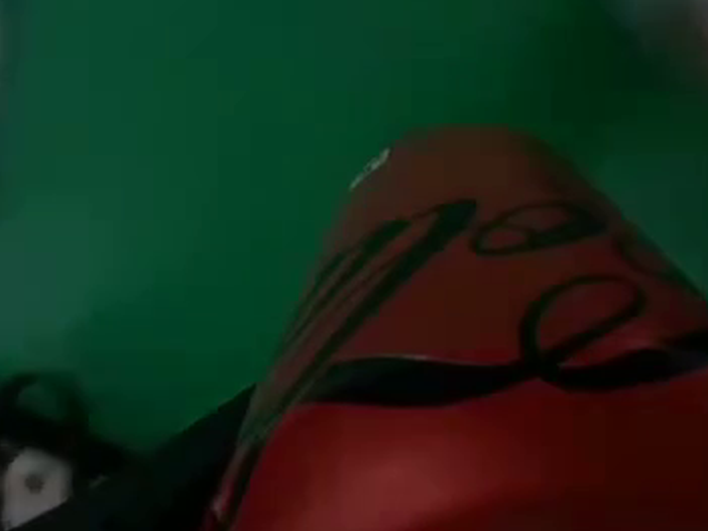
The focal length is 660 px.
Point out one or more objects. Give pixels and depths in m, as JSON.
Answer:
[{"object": "red Coca-Cola can", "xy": [511, 394], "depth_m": 0.057}]

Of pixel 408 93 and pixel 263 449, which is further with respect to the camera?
pixel 408 93

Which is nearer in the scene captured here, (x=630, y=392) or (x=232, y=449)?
(x=630, y=392)

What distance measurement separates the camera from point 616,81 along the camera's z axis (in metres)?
0.195

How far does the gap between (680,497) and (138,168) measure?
9.03 inches

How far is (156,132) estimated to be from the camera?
240 mm

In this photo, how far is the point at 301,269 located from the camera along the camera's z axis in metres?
0.244

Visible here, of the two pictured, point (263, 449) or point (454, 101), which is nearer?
point (263, 449)

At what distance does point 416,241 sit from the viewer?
84 mm

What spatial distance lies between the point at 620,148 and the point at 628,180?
0.036ft

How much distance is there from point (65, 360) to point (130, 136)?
0.107 meters

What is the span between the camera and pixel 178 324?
26.7 cm

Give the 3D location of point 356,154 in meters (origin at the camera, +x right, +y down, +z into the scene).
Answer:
(0.001, -0.037, 0.224)

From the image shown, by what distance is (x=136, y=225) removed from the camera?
25.6cm

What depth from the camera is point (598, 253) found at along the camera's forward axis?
7.4 centimetres

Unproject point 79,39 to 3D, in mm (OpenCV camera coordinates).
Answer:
(-92, -76, 235)

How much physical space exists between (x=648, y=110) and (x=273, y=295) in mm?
146

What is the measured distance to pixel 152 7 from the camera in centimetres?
22.4
